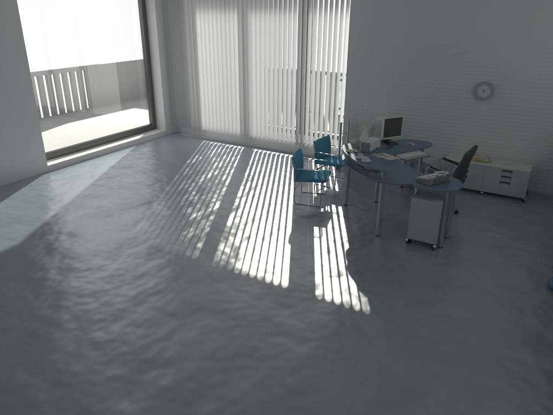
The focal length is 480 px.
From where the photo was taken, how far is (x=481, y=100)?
7483 mm

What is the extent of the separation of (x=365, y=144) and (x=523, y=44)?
2.72m

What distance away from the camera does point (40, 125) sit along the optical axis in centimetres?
811

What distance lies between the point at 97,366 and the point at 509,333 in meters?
3.56

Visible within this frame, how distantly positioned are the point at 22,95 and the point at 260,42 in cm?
421

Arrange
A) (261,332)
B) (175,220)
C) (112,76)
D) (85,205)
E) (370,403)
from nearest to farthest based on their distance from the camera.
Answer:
(370,403) → (261,332) → (175,220) → (85,205) → (112,76)

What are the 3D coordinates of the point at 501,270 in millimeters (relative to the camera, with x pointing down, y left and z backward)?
(696, -2498, -5363)

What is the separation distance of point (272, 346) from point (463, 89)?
5.45m

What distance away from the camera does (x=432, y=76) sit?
7.72m

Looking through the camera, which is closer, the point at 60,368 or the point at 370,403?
the point at 370,403

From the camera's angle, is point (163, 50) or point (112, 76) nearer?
point (112, 76)

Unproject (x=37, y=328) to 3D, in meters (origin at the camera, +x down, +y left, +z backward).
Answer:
(1.09, 2.16, -4.37)

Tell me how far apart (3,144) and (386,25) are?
6400 millimetres

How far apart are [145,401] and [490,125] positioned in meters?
6.45

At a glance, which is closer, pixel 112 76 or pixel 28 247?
pixel 28 247

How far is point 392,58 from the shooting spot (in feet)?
26.1

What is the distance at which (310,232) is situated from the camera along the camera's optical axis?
20.5 feet

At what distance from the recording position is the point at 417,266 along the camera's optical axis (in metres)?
5.43

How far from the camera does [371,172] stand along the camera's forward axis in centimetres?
611

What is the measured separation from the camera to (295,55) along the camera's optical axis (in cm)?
894

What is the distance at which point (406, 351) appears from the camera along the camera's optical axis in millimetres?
4097

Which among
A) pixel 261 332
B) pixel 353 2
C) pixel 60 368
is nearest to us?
pixel 60 368

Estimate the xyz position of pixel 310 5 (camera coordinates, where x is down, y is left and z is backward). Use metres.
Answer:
(-3.53, -0.60, -8.45)
